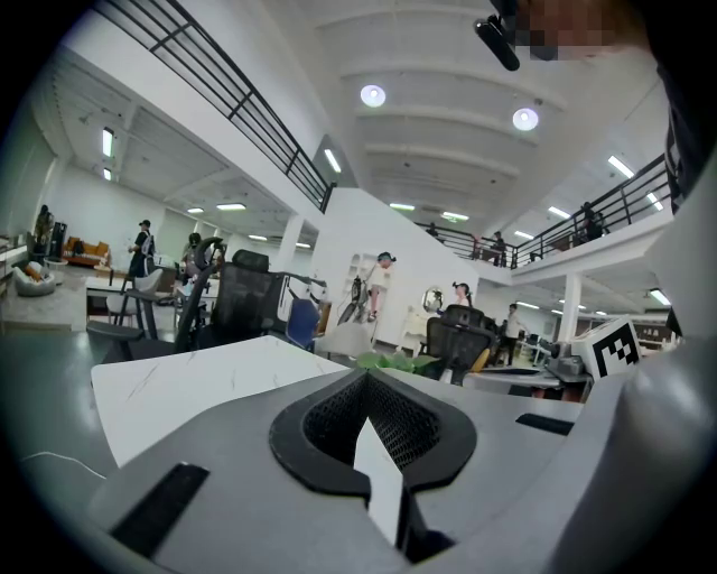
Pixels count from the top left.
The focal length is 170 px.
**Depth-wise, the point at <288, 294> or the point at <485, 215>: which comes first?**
The point at <288, 294>

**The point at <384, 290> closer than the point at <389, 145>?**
Yes

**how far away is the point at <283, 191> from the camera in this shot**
2.65 meters

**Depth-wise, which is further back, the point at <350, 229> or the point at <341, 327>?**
The point at <350, 229>

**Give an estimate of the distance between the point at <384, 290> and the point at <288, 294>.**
1.88 meters

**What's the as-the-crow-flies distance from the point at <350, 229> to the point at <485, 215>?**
6.42 meters

